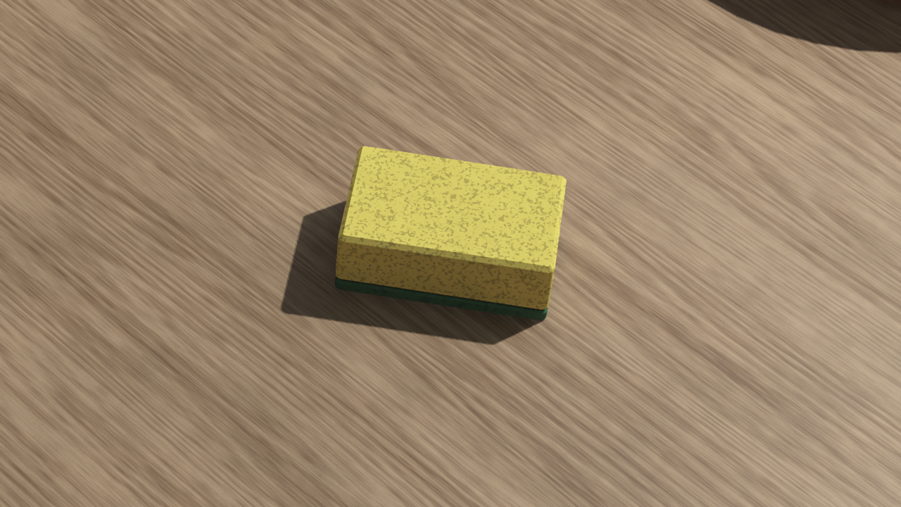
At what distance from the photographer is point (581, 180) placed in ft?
3.531

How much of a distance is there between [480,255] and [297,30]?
204 mm

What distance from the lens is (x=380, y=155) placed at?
1.027 meters

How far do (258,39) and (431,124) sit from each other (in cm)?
10.2

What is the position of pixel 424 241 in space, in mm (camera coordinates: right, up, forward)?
(-11, 5, 992)

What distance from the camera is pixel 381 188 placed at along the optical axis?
101.2cm

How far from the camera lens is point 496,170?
1027 millimetres

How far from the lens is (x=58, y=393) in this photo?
95.7 centimetres

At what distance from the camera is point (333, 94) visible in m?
1.103

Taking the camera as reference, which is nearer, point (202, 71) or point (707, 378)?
point (707, 378)

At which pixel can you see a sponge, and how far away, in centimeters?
(450,233), 99.6 centimeters

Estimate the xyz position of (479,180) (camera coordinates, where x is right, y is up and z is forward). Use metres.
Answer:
(0.013, 0.033, 1.021)

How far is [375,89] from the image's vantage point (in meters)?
1.109

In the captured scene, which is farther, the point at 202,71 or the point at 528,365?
the point at 202,71

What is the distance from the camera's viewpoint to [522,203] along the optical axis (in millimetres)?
1014

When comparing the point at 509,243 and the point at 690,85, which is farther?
the point at 690,85

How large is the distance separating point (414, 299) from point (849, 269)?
0.674 feet

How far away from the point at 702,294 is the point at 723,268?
0.021m
